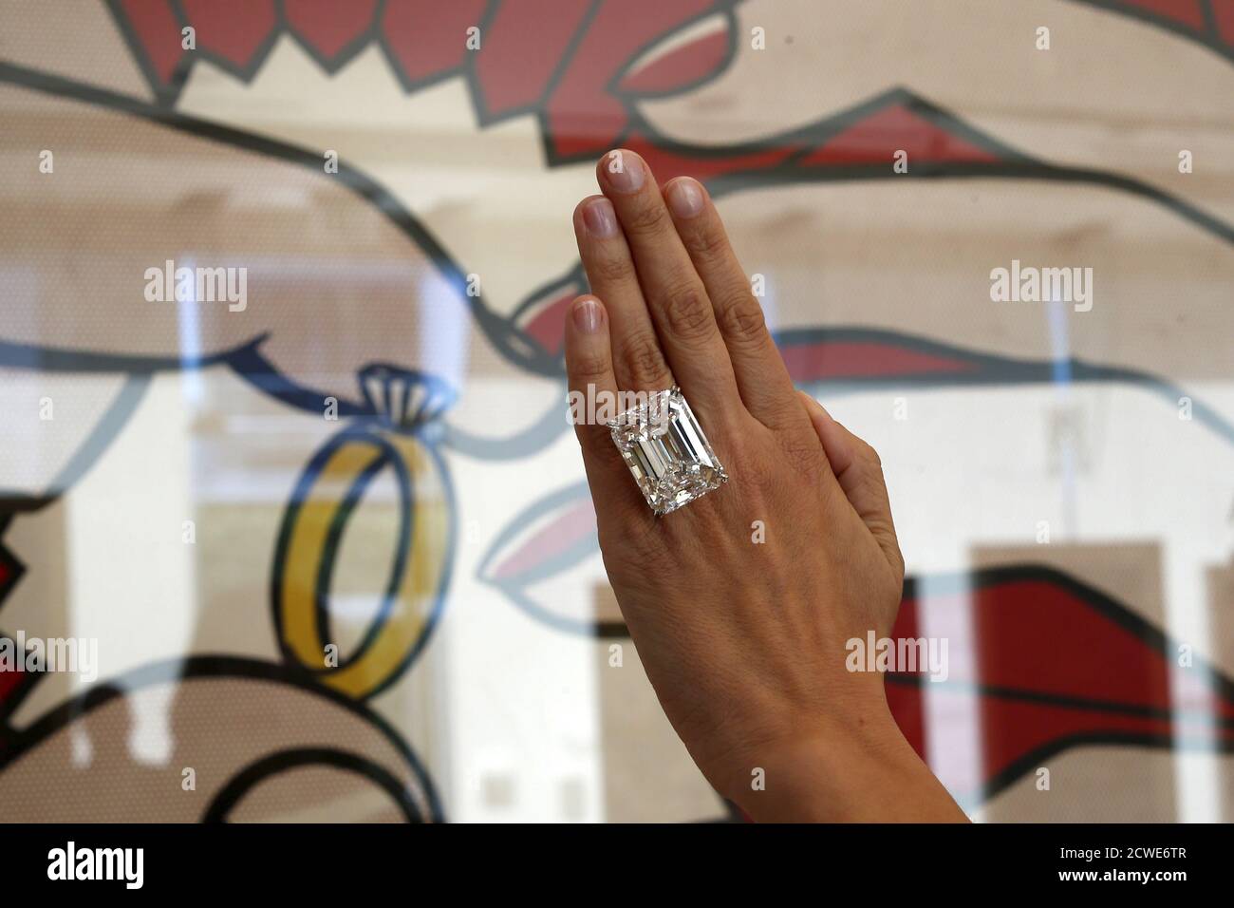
What is the true length of the diamond ring, not its size in pixels?
=> Approx. 3.1 cm.
Let me know the depth of the diamond ring.
=> Approx. 37.2 cm.
How far should the jaws open to grab the diamond ring?
=> Approx. 2.2 cm.
